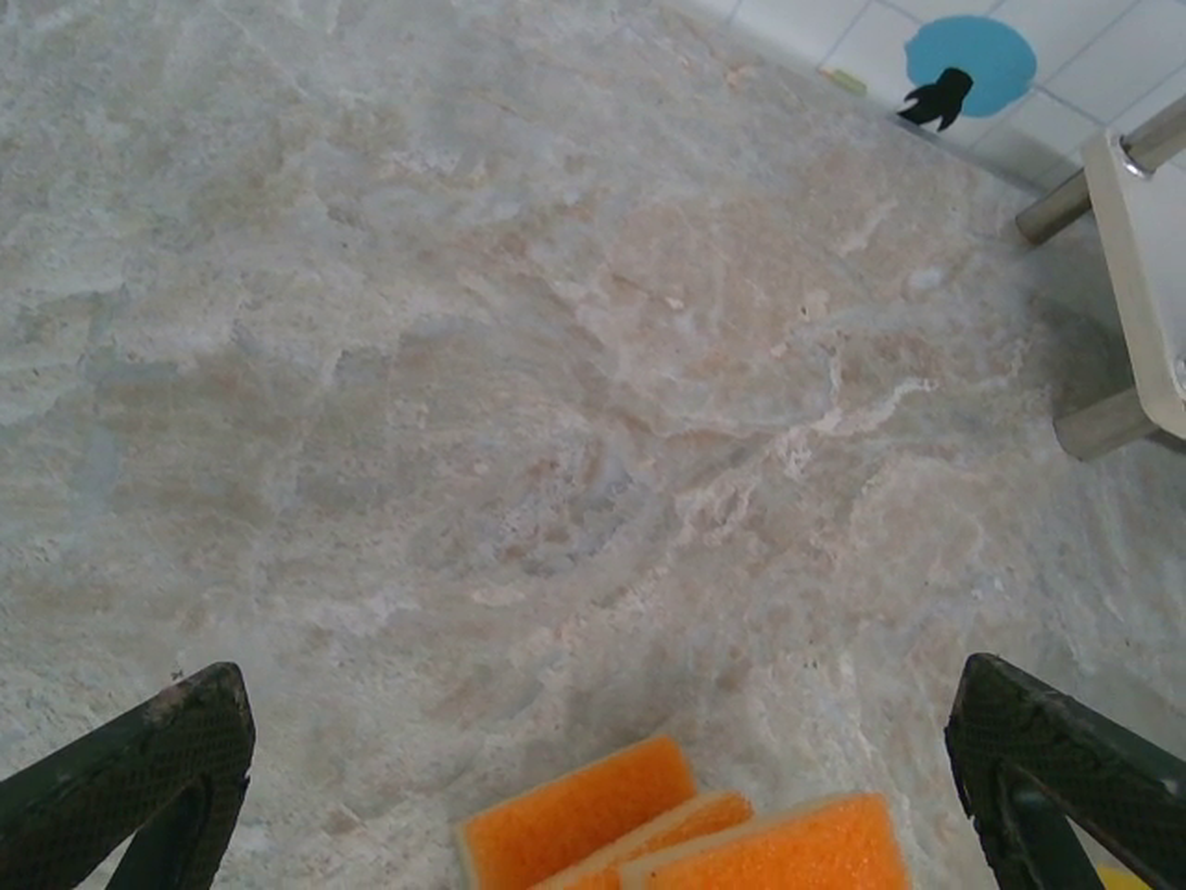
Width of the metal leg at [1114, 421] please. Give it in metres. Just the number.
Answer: 0.025
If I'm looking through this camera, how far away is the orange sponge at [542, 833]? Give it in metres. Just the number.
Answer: 0.193
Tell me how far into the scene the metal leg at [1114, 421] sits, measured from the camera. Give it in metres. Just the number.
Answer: 0.361
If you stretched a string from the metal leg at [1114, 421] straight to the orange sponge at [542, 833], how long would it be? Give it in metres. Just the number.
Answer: 0.343
